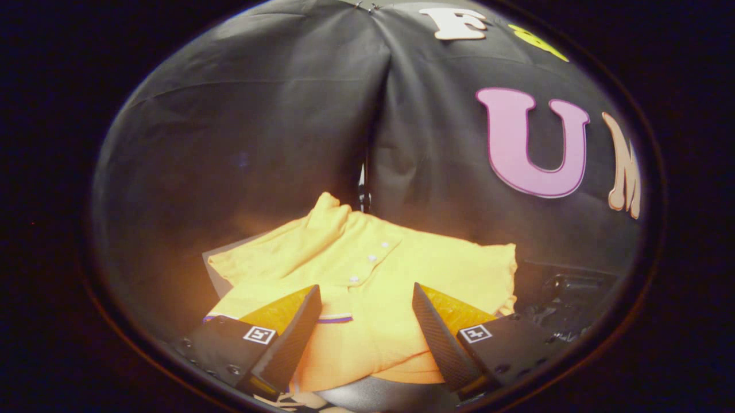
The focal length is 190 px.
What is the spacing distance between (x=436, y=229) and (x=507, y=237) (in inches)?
8.65

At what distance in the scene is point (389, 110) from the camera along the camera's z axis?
0.443 meters

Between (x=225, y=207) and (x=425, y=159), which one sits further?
(x=425, y=159)

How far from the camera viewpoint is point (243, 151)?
10.72 inches

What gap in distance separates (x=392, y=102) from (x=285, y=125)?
0.299 m

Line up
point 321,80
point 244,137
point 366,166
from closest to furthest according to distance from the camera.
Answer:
1. point 244,137
2. point 321,80
3. point 366,166

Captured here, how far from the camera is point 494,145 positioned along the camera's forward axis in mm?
354

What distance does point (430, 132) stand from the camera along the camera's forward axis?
17.05 inches

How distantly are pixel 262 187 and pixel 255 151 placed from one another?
0.084 meters

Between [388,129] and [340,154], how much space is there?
0.169m

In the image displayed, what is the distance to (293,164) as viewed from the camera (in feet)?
1.149

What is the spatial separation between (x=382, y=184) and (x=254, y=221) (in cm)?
36.3

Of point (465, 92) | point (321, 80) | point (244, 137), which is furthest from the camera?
point (465, 92)

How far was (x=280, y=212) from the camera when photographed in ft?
1.208

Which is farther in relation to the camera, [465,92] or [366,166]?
[366,166]

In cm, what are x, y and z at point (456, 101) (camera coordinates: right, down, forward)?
(21.6, -32.8, 36.1)

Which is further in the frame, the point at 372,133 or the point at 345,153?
the point at 372,133

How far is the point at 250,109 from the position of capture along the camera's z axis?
0.800ft

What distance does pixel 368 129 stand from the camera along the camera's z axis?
45.2cm

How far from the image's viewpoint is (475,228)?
0.460 metres

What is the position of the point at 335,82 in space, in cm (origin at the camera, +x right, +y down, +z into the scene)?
(-8.3, -34.6, 32.2)

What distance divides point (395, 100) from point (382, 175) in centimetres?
26.0

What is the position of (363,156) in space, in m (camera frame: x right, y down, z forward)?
(-0.024, -0.181, 0.493)
